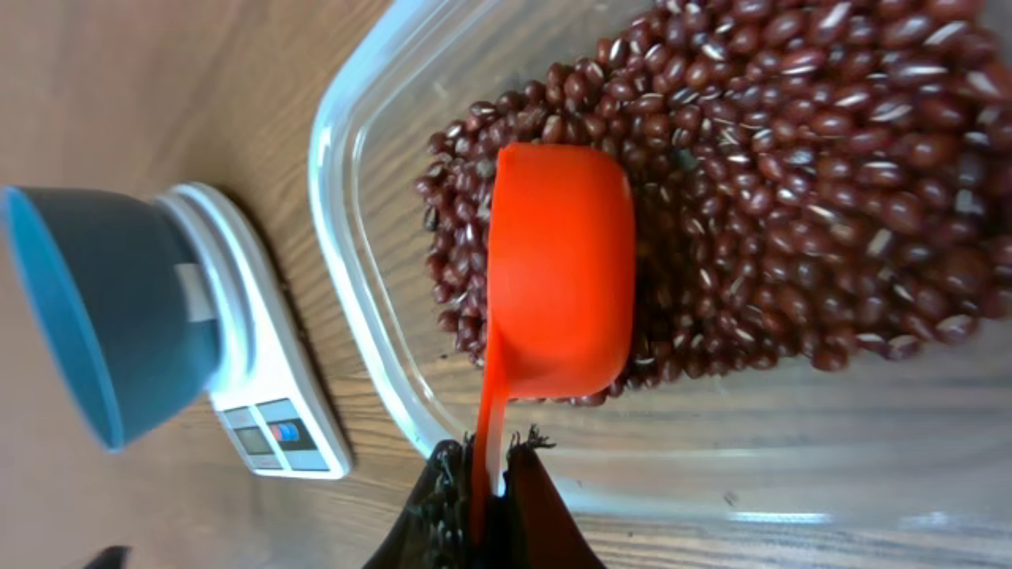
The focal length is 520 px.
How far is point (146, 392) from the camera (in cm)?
28.0
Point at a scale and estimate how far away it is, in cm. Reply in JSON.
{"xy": [269, 397], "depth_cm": 34.0}
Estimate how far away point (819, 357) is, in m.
0.107
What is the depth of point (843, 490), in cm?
14.7
